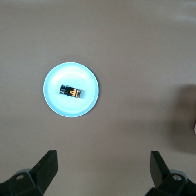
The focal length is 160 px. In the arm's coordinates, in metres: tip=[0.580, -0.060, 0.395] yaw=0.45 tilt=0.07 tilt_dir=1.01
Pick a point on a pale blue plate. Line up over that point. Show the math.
Pale blue plate: pixel (55, 104)
Where the gripper would land: (104, 111)
Gap right in the picture ≈ -0.169 m
Gap up in the picture ≈ 0.031 m
Picture right, in the arm's axes = (cos(yaw), sin(yaw)) = (cos(0.45), sin(0.45)) = (0.900, 0.435)
Picture up, in the arm's axes = (-sin(yaw), cos(yaw)) = (-0.435, 0.900)
Move = gap right × picture right + gap up × picture up = -0.169 × (0.900, 0.435) + 0.031 × (-0.435, 0.900) = (-0.166, -0.046) m
Target = tip + move = (0.580, -0.060) + (-0.166, -0.046) = (0.414, -0.106) m
Distance to move = √((-0.166)² + (-0.046)²) = 0.172 m
Lined up before moving (within 0.02 m)? 0.172 ≥ 0.02, so no
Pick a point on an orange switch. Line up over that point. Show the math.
Orange switch: pixel (72, 91)
Where the gripper would land: (104, 111)
Gap right in the picture ≈ -0.104 m
Gap up in the picture ≈ 0.074 m
Picture right, in the arm's axes = (cos(yaw), sin(yaw)) = (cos(0.45), sin(0.45)) = (0.900, 0.435)
Picture up, in the arm's axes = (-sin(yaw), cos(yaw)) = (-0.435, 0.900)
Move = gap right × picture right + gap up × picture up = -0.104 × (0.900, 0.435) + 0.074 × (-0.435, 0.900) = (-0.126, 0.021) m
Target = tip + move = (0.580, -0.060) + (-0.126, 0.021) = (0.454, -0.039) m
Distance to move = √((-0.126)² + 0.021²) = 0.128 m
Lined up before moving (within 0.02 m)? 0.128 ≥ 0.02, so no
